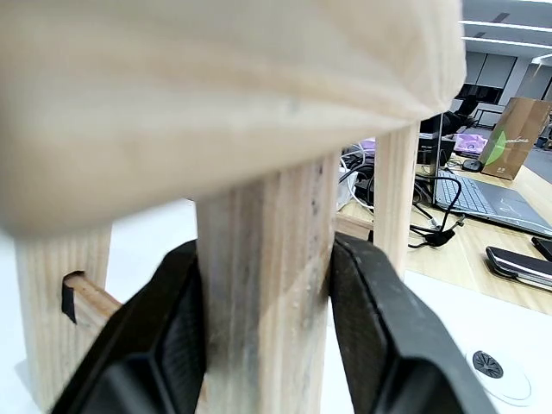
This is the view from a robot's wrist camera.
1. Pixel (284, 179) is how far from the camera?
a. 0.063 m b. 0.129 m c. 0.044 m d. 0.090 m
a.
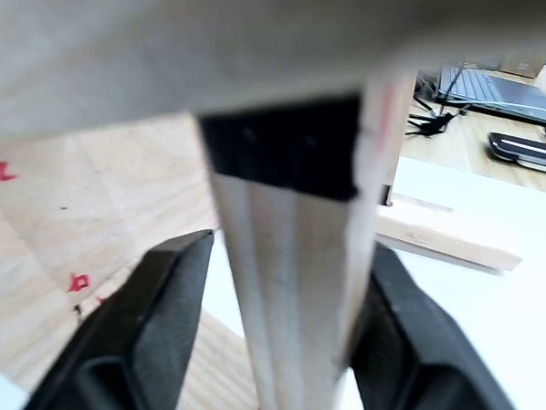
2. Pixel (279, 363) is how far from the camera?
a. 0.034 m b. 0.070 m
b.
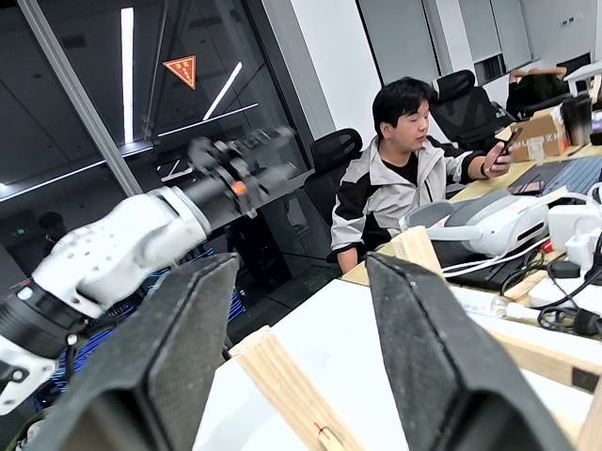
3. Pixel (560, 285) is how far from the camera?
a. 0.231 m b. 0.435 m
b.
